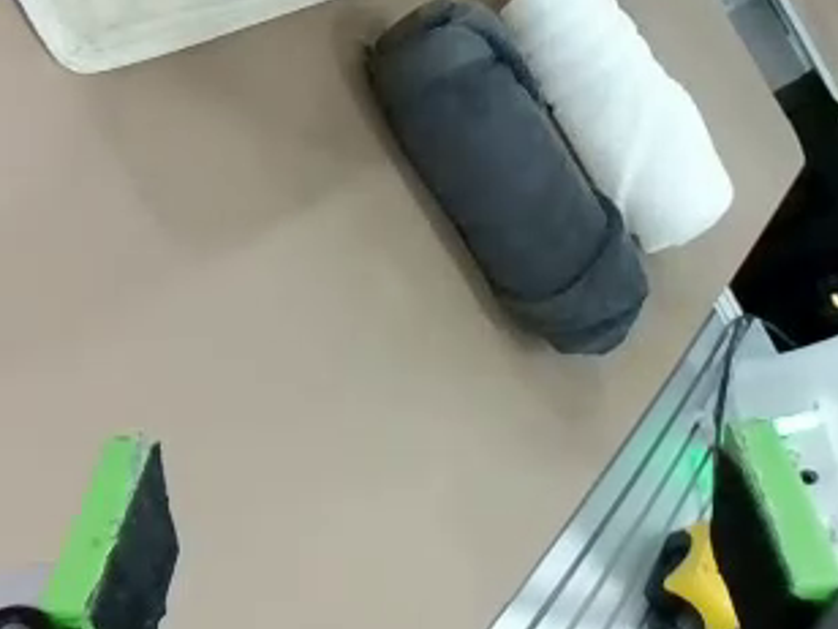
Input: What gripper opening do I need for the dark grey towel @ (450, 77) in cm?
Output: 7.3
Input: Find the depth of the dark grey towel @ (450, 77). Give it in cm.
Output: 50.9
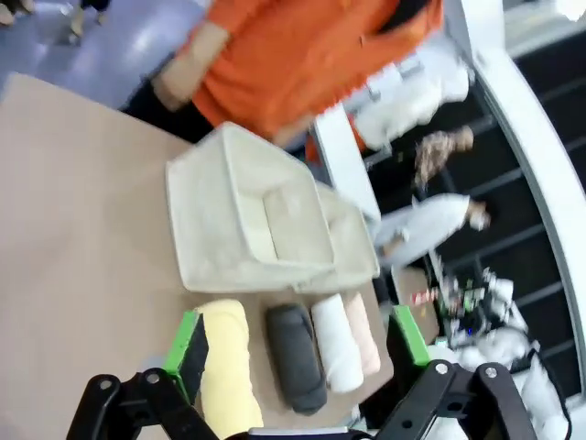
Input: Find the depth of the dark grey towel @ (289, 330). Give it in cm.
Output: 56.2
